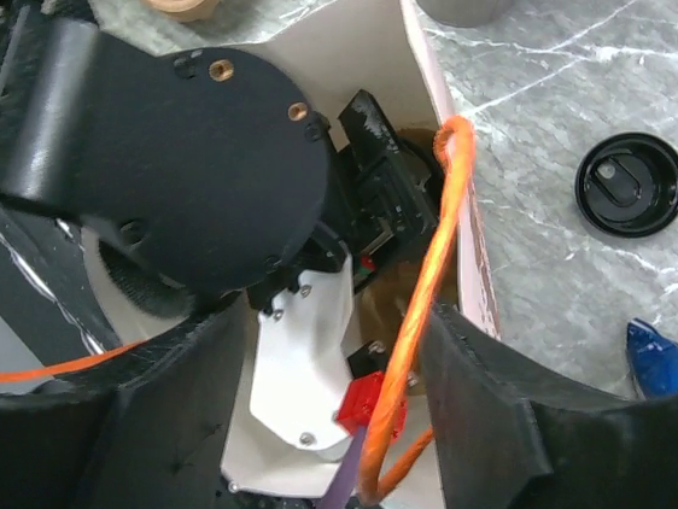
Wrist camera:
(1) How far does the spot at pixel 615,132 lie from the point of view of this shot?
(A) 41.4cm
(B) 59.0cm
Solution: (A) 41.4cm
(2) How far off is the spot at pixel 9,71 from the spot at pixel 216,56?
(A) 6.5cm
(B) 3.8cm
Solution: (B) 3.8cm
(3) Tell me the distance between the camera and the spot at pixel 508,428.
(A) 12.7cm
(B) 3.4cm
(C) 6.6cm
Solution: (C) 6.6cm
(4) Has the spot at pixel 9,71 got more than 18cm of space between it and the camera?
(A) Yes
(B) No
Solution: (B) No
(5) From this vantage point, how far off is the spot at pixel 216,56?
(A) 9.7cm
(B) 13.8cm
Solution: (A) 9.7cm
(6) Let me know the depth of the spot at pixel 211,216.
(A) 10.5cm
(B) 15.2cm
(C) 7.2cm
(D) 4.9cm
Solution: (A) 10.5cm
